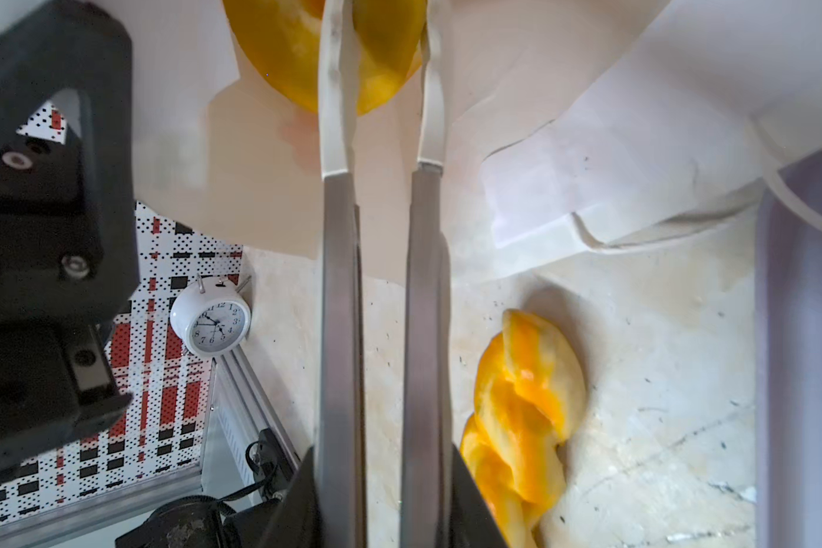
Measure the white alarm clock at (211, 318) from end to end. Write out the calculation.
True size ≈ 9.4 cm
Opposite edges: (187, 285), (233, 347)
Size in the image = √((233 − 187)² + (347 − 285)²) = 77 px
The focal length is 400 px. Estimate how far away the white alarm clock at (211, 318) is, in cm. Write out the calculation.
Distance from the camera = focal length × true size ÷ size in the image = 400 × 9.4 ÷ 77 = 48.8 cm
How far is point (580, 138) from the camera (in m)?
0.18
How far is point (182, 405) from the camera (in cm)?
64.0
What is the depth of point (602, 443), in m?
0.17
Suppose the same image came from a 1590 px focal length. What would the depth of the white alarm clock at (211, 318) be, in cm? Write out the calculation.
Distance from the camera = focal length × true size ÷ size in the image = 1590 × 9.4 ÷ 77 = 194.1 cm
